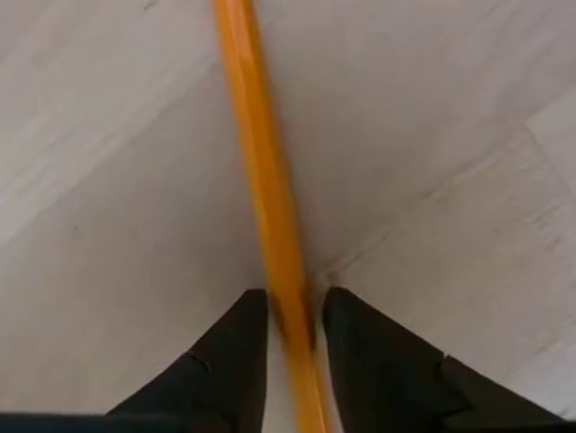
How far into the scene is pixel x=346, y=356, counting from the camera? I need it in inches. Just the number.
3.4
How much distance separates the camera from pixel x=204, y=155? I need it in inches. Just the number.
3.9
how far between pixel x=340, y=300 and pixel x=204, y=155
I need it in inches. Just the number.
1.6
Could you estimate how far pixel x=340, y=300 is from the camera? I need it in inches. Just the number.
3.8
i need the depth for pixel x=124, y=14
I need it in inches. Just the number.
3.7
